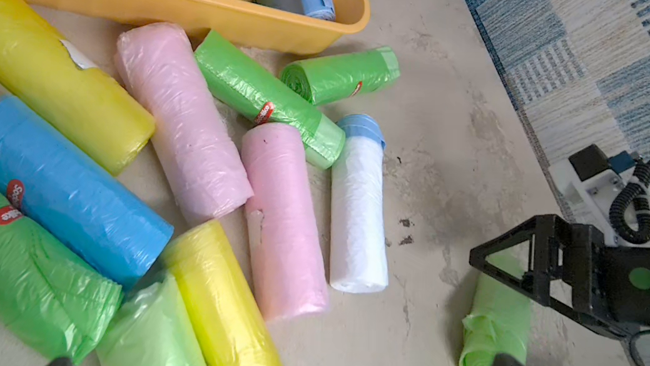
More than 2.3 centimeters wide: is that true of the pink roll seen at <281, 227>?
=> Yes.
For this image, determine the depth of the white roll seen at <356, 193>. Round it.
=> Approx. 35 centimeters.
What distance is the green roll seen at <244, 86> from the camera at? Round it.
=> Approx. 33 centimeters.
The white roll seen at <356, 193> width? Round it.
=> Approx. 4 centimeters.
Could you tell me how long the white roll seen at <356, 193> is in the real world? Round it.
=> Approx. 15 centimeters.
